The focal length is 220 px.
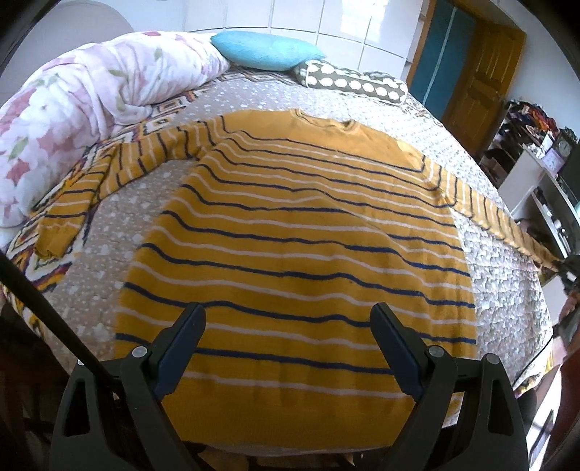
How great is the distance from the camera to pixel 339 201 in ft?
0.877

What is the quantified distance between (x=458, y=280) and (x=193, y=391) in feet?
0.947

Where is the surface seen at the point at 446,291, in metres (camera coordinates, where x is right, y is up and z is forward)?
(0.174, -0.054, 0.197)

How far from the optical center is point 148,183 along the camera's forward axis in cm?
25.9

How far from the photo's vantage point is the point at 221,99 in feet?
1.547

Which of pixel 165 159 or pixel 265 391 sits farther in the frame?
pixel 165 159

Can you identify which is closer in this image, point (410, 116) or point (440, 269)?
point (440, 269)

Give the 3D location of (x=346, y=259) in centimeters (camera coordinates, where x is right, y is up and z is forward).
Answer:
(5.4, -1.6, 20.8)

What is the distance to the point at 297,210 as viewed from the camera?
24.5cm

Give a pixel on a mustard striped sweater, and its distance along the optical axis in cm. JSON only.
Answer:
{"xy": [297, 236], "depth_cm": 22.5}

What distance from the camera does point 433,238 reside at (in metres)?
0.245

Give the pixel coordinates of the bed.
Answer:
(500,290)

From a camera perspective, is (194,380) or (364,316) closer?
(194,380)

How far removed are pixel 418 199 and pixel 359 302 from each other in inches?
8.33

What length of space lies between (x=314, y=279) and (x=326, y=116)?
0.431 metres

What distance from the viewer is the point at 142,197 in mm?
244

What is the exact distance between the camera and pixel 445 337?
0.170m

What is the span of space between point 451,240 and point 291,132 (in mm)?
312

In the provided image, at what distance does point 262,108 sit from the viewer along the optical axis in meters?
0.446

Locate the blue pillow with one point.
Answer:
(266,49)
